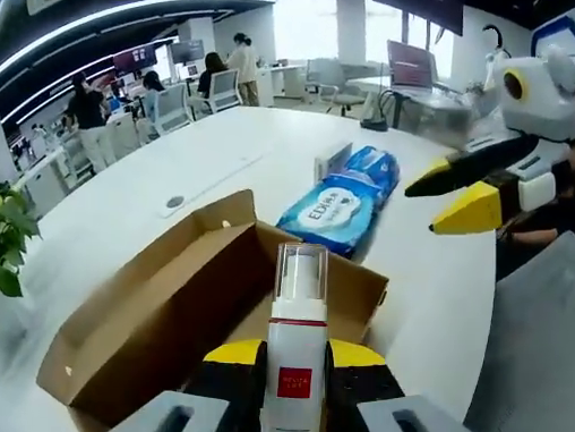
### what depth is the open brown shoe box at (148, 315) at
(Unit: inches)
6.9 in.

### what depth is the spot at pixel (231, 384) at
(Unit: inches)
2.5 in.

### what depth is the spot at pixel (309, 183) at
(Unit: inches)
19.1 in.

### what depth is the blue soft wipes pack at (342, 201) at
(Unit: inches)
14.1 in.

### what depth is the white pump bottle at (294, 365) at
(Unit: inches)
3.6 in.

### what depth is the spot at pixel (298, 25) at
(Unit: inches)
145.1 in.

